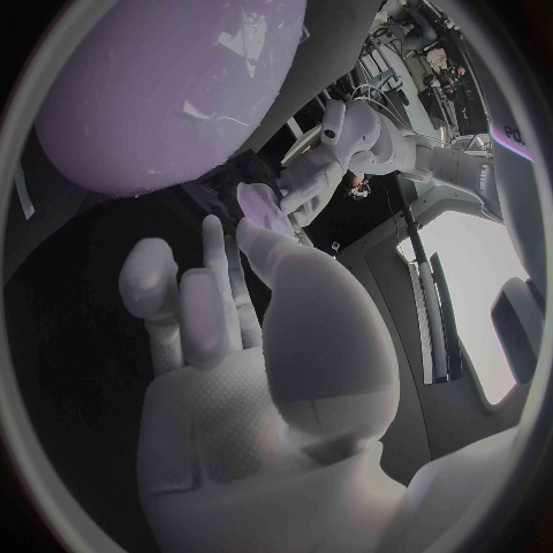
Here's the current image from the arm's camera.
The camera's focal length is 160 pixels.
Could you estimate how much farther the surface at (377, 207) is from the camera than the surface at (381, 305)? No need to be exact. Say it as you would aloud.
seventy-four centimetres
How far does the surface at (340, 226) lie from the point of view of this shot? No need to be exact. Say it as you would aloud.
two hundred fifty-six centimetres
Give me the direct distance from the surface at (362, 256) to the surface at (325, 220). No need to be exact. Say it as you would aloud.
eighty centimetres
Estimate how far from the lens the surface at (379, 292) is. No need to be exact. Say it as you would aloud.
one hundred sixty-eight centimetres
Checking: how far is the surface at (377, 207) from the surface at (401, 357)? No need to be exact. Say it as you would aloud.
two hundred nine centimetres
